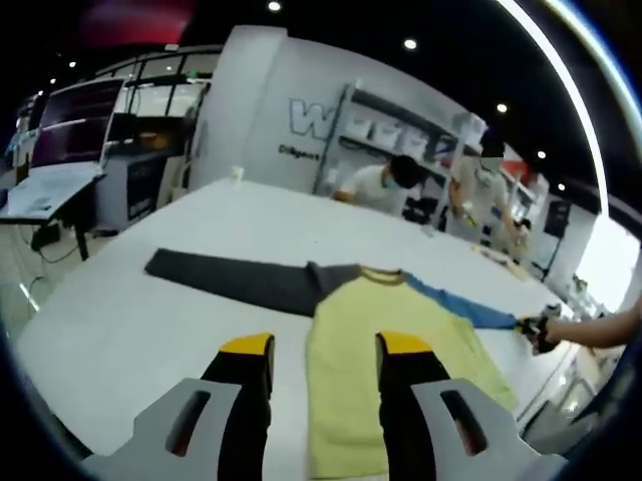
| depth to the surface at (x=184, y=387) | 50 mm |
